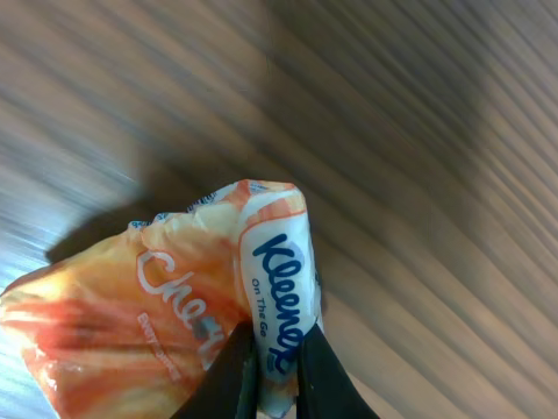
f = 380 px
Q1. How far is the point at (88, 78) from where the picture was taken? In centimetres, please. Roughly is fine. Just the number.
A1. 9

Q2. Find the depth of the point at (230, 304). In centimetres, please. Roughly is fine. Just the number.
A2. 9

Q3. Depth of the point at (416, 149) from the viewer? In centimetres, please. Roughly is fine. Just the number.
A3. 12

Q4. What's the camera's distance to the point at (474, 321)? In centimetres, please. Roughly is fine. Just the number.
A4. 14

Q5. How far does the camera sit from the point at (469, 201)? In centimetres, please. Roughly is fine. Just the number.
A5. 13

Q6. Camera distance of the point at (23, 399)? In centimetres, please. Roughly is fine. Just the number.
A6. 10

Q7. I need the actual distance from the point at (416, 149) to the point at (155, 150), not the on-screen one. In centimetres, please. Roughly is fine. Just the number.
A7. 8

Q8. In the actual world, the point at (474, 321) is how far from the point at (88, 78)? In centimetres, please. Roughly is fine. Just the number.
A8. 15

